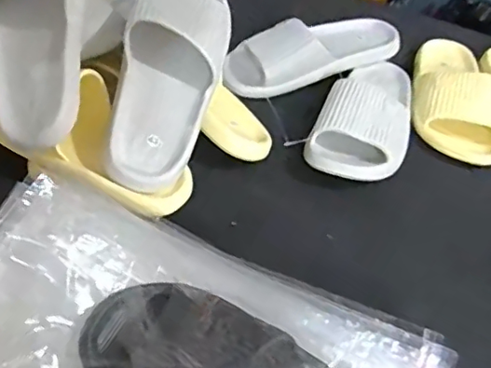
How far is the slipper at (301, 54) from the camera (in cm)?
77.2
